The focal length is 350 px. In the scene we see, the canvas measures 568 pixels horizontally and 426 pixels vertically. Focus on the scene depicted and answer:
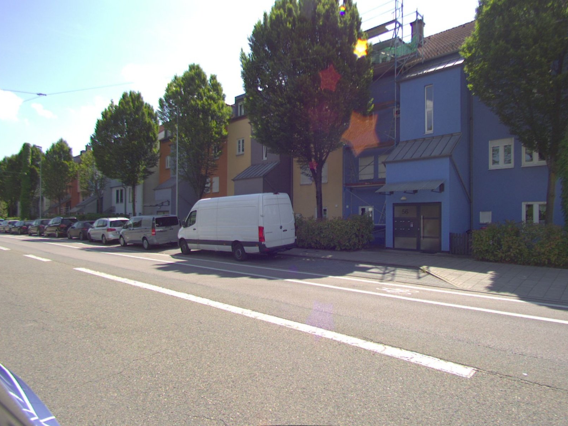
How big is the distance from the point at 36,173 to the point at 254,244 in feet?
169

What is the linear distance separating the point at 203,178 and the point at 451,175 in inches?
688

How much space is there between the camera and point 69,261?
12946 millimetres

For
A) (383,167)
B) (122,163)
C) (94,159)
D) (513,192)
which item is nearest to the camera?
(513,192)

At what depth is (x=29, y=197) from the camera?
51253 millimetres

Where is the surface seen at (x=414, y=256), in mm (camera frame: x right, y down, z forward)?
(5161, 1681, 13806)

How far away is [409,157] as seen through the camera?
15.3 metres

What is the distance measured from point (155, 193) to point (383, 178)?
68.5ft

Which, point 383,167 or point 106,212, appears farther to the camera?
point 106,212

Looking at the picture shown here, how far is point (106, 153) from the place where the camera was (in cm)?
3093

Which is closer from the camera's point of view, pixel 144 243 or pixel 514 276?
pixel 514 276

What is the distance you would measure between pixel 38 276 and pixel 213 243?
694cm

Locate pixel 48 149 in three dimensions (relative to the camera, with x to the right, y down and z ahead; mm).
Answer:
(-29148, -7605, 45229)

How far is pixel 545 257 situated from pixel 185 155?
22.4m

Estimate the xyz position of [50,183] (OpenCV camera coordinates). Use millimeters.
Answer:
(-28518, -3496, 44619)

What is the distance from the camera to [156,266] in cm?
1217

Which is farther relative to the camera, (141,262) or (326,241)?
(326,241)

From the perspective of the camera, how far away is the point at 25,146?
2010 inches

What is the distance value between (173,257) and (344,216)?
9103 mm

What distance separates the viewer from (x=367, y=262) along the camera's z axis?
495 inches

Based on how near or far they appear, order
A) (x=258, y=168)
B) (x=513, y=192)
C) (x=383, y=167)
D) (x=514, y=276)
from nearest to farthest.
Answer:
(x=514, y=276) < (x=513, y=192) < (x=383, y=167) < (x=258, y=168)

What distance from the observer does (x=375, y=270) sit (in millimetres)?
11349

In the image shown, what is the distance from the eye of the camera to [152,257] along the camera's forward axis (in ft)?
54.3
